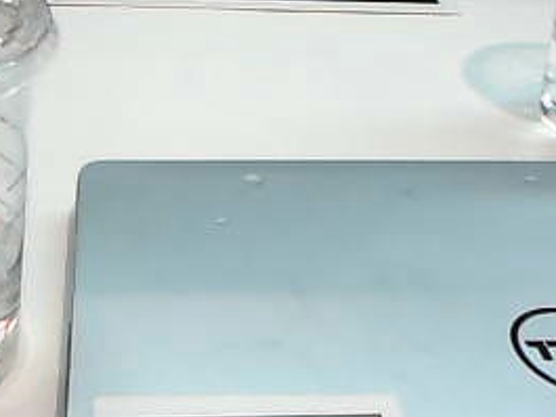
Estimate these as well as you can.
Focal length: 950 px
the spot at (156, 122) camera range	459 mm
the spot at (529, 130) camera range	489 mm
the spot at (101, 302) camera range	320 mm
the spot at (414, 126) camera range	481 mm
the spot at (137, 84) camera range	490 mm
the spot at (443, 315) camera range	334 mm
